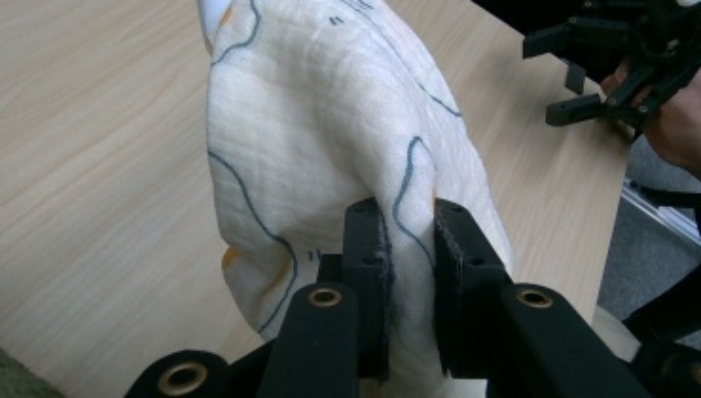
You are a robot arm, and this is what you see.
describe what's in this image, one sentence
A black gripper pinches a white fabric with wavy blue lines over a light wood-grain table, with a hand and another black gripper-like device at the upper right.
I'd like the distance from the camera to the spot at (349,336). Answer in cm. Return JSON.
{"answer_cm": 6.1}
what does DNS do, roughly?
translates domain names to IP addresses
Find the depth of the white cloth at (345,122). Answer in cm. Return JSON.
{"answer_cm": 9.7}
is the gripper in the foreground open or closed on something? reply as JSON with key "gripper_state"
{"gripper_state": "closed"}
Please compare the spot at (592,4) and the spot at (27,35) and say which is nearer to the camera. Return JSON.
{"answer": "spot at (27,35)"}
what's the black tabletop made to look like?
it's light tan, with a wood-grain look
